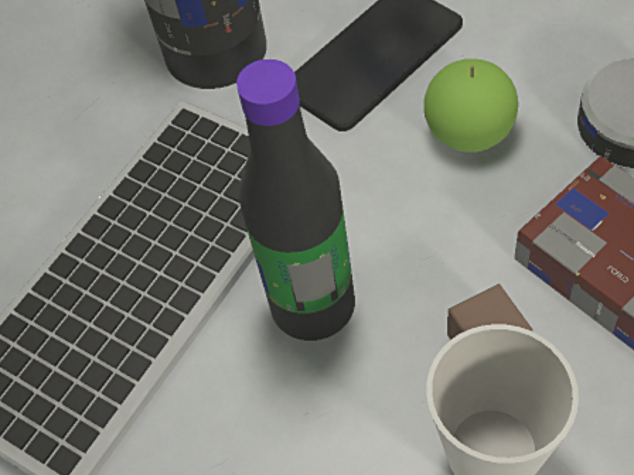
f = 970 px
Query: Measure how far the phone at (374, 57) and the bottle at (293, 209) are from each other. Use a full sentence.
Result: The actual distance between the phone at (374, 57) and the bottle at (293, 209) is close to 11.3 inches.
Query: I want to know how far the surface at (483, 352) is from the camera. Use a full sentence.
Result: The camera depth at the surface at (483, 352) is 22.5 inches.
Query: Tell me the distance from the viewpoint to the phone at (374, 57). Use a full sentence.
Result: The camera sees the phone at (374, 57) at a depth of 31.2 inches.
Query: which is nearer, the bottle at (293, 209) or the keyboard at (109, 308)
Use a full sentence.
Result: Comparing the bottle at (293, 209) with the keyboard at (109, 308), the nearer to the camera is the bottle.
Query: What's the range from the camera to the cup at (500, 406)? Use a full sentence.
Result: The distance from the camera to the cup at (500, 406) is 24.3 inches.
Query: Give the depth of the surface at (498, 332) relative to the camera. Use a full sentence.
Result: The surface at (498, 332) appears at a camera distance of 22.0 inches.
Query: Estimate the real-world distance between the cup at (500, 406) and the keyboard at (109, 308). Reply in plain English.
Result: Straight-line distance, the cup at (500, 406) to the keyboard at (109, 308): 10.7 inches.
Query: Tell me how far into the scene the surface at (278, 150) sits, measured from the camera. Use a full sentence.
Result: In camera coordinates, the surface at (278, 150) has a depth of 20.2 inches.
